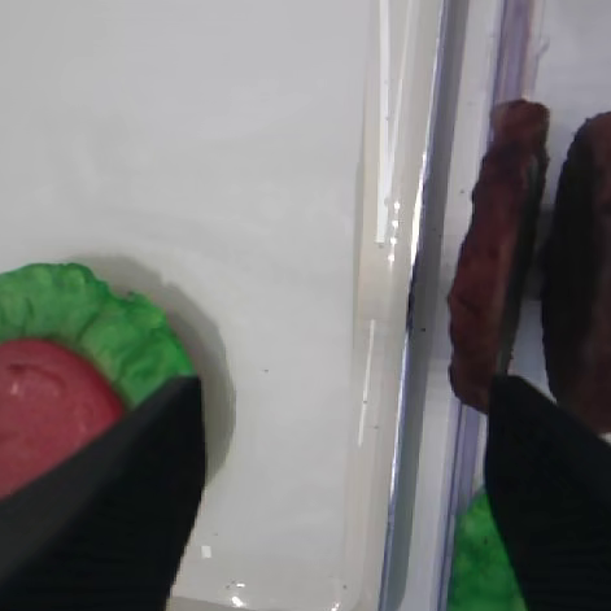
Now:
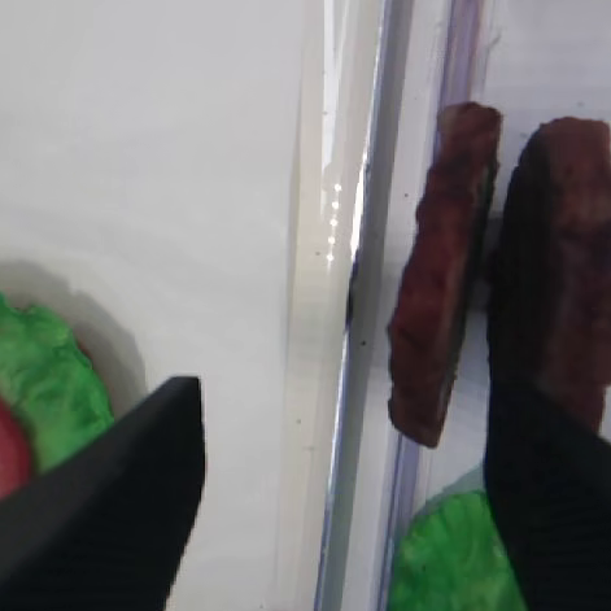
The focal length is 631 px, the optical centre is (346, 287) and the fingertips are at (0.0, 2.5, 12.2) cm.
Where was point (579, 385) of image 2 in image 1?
out of view
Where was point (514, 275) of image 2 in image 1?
[564, 258]
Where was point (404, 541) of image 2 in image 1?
[465, 516]
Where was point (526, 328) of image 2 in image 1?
[574, 300]
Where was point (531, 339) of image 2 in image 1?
[579, 308]
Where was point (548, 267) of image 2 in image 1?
[592, 241]
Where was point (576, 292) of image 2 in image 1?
out of view
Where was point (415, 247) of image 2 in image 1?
[471, 224]
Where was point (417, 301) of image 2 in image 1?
[473, 271]
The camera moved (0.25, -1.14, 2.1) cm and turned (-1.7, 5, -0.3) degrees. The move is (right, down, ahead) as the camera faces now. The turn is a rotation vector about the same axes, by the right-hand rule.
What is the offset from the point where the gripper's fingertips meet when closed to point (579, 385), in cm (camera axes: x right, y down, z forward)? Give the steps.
Match in image 1: out of view, so can't triangulate
Depth ≈ 13.3 cm
Right of the camera = (x − centre x) × depth ÷ focal length = (579 − 346) × 13.3 ÷ 631 = 4.9 cm
Down from the camera = (y − centre y) × depth ÷ focal length = (385 − 287) × 13.3 ÷ 631 = 2.1 cm
From the fingertips = (right, down, depth) − fingertips = (4.9, 2.1, 13.3) − (0.0, 2.5, 12.2) = (4.9, -0.4, 1.1) cm
Would the fingertips close on that exact spot? maybe
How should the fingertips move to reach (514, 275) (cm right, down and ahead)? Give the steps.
Match in image 1: (564, 258)
Lens distortion: small
Corrected for the turn = (564, 258) rotated by (1.7, -5, 0.3) degrees = (505, 241)
Shift in y = 241 − 275 = -34 px
Pixels from centre = 241 − 287 = -46 px
Depth = (focal length × move down − pixels from centre × move ahead) ÷ shift = (631 × (-1.14) − (-46) × 2.1) ÷ (-34) = (-719.34 − (-96.6)) ÷ (-34) = -622.74 ÷ (-34) = 18.3 cm
Right of the camera = (x − centre x) × depth ÷ focal length = (514 − 346) × 18.3 ÷ 631 = 4.9 cm
Down from the camera = (y − centre y) × depth ÷ focal length = (275 − 287) × 18.3 ÷ 631 = -0.3 cm
From the fingertips = (right, down, depth) − fingertips = (4.9, -0.3, 18.3) − (0.0, 2.5, 12.2) = (4.9, -2.8, 6.1) cm
Would the fingertips close on that exact spot? no
